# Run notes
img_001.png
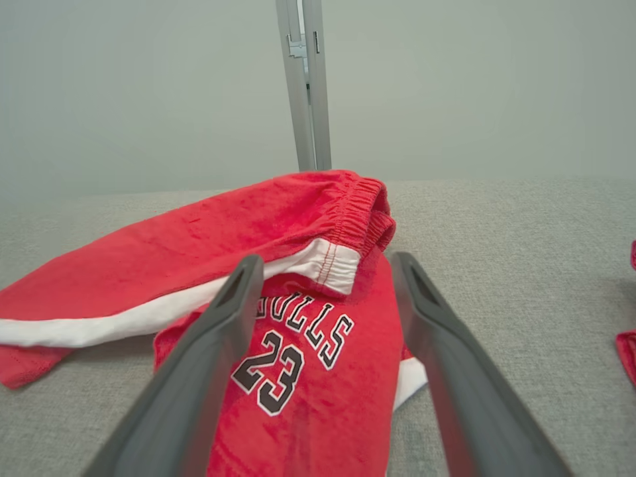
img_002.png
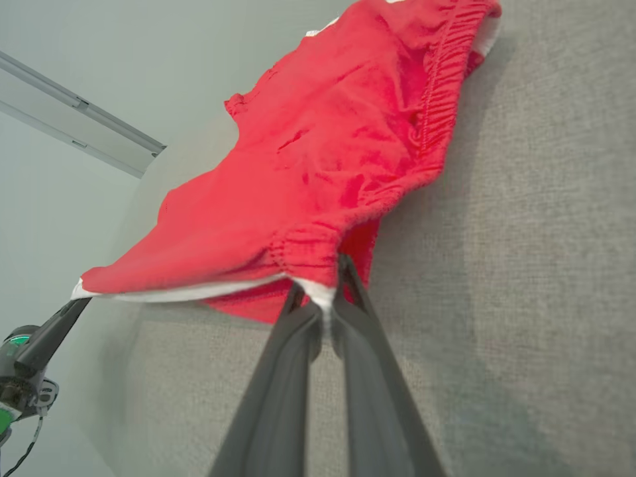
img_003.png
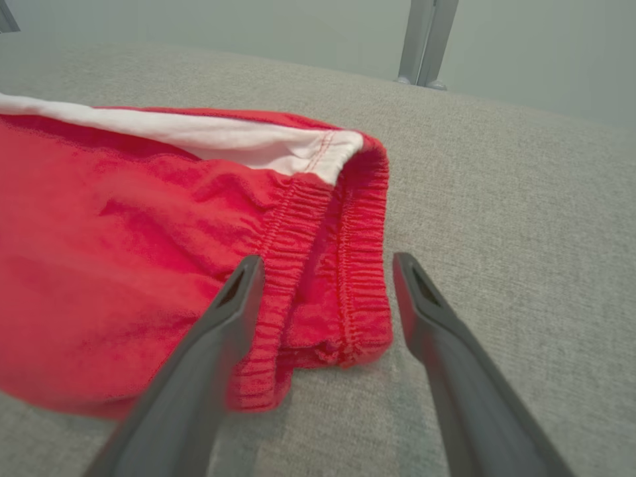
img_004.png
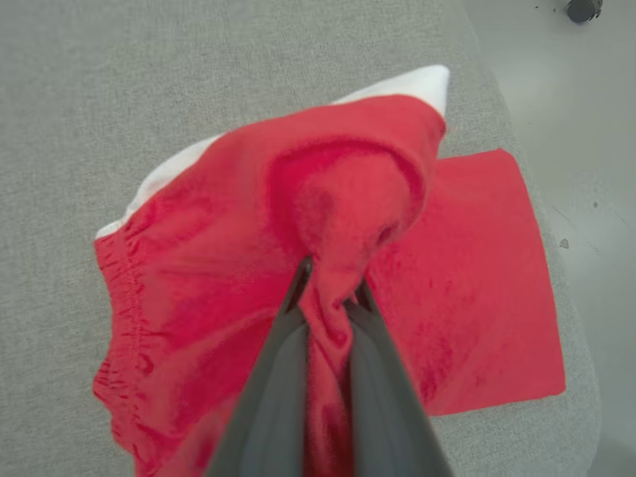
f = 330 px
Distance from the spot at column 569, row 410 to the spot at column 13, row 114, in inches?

My estimate is 15.6 inches.

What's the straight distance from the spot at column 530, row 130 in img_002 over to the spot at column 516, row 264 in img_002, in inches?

roughly 2.3 inches

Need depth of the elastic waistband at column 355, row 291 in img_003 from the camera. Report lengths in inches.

5.1 inches, roughly.

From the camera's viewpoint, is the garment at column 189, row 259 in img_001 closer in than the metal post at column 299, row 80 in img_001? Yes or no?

yes

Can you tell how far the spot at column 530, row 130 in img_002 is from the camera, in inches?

5.4 inches, roughly.

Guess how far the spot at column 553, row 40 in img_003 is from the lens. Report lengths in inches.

Roughly 18.0 inches from the viewpoint.

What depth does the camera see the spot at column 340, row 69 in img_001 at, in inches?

I'd estimate 21.6 inches.

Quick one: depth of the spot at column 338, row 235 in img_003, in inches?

The spot at column 338, row 235 in img_003 sits about 5.7 inches away.

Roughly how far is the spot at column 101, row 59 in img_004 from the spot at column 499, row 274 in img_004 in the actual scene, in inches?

11.3 inches

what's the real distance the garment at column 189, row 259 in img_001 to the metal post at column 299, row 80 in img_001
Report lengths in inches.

Close to 17.9 inches.

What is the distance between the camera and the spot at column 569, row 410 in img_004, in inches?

About 7.7 inches from the camera.

